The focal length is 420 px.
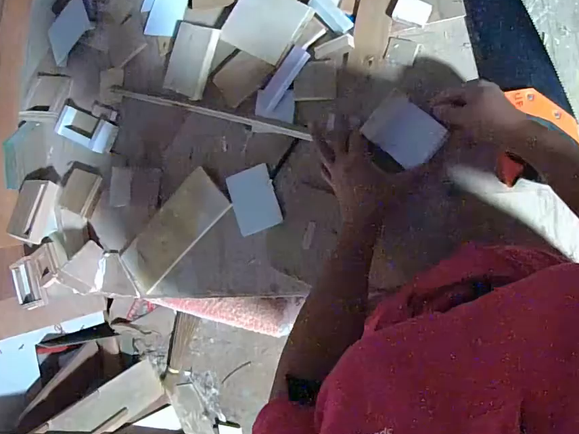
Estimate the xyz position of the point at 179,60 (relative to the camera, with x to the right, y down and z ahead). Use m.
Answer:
(-0.180, -0.244, 0.609)

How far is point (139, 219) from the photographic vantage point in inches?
26.79

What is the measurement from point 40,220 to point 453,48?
0.757 metres

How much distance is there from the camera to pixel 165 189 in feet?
2.159

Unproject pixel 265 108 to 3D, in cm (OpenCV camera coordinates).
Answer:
(-3.8, -15.4, 58.3)

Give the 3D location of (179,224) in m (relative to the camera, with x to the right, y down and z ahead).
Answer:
(-0.176, 0.010, 0.650)

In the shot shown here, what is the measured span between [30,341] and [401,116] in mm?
1469

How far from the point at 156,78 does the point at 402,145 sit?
42.9cm

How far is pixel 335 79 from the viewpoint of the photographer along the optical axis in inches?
21.44

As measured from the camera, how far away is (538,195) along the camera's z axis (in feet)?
1.558

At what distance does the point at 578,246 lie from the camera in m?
0.458

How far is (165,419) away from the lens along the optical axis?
5.015ft

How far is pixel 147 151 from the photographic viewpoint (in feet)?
2.195

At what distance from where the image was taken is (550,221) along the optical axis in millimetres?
472

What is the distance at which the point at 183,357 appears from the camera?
1559mm

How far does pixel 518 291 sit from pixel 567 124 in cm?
29.0
